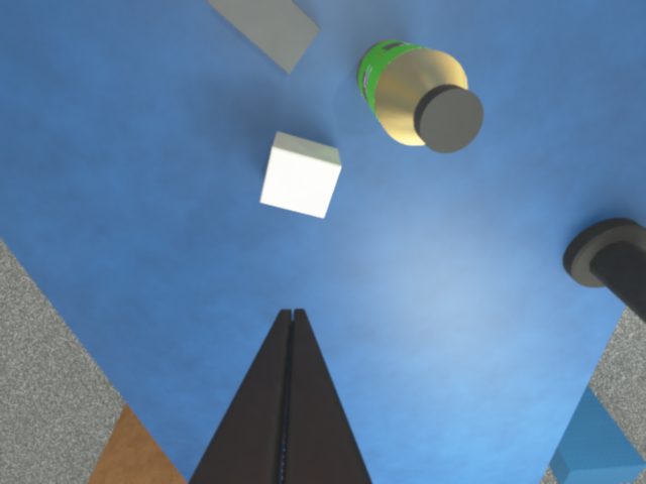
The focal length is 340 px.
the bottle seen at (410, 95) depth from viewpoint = 180 millimetres
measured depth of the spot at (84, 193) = 355 millimetres
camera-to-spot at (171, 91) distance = 305 millimetres
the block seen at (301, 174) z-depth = 298 millimetres
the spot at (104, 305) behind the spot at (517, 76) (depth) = 133 millimetres
